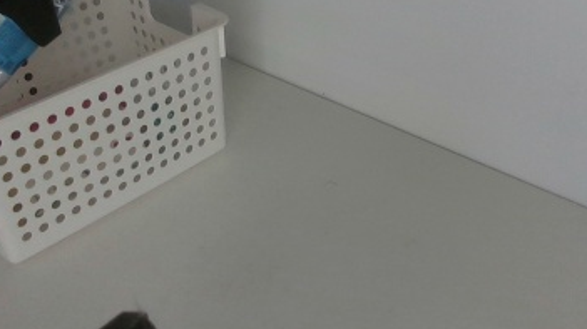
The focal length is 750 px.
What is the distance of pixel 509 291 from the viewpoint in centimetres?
59.9

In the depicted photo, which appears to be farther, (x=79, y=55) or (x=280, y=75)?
(x=280, y=75)

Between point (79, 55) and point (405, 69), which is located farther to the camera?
point (79, 55)

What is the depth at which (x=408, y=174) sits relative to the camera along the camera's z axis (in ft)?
2.419

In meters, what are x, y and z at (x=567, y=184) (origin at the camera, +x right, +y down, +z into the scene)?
(0.252, 0.018, 0.682)

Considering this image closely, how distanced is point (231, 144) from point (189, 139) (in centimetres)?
6.5

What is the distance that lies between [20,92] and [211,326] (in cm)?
35.0

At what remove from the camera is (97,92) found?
0.623 metres

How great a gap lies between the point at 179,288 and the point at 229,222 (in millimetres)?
90

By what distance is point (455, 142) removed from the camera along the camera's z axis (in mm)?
754

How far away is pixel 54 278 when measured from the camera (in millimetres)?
637

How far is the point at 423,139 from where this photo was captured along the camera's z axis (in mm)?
786

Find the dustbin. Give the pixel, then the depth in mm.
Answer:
[67,127], 616 mm

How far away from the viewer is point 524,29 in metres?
0.632

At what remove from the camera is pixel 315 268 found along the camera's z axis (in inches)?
24.93

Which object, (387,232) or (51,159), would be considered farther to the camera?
(387,232)

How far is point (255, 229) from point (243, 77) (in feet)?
0.958

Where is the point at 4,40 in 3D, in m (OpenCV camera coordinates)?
(-0.216, -0.093, 0.582)
